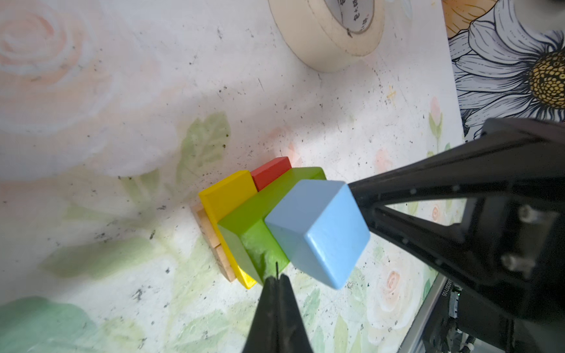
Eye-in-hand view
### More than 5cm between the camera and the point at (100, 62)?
yes

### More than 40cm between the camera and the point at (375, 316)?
no

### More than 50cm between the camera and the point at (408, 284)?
no

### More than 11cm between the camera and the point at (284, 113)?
yes

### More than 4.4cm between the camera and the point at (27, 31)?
yes

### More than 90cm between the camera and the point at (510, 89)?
no

